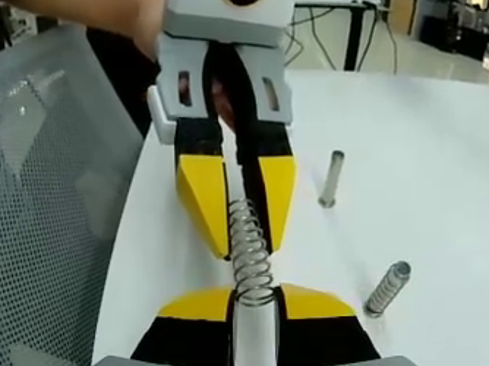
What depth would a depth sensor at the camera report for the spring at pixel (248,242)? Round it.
About 13 centimeters.

